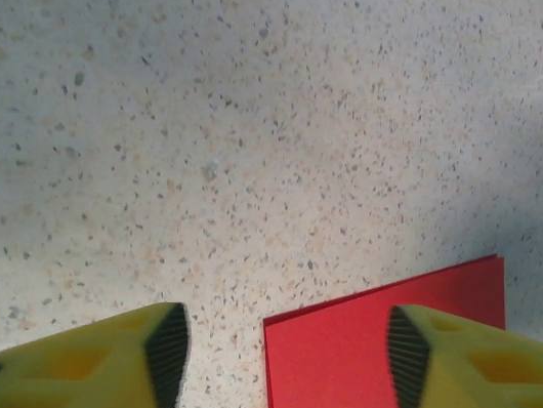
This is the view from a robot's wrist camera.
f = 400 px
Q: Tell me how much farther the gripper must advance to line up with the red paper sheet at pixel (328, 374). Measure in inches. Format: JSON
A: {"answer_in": 3.0}
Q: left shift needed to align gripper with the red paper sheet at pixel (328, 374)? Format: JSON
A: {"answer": false}
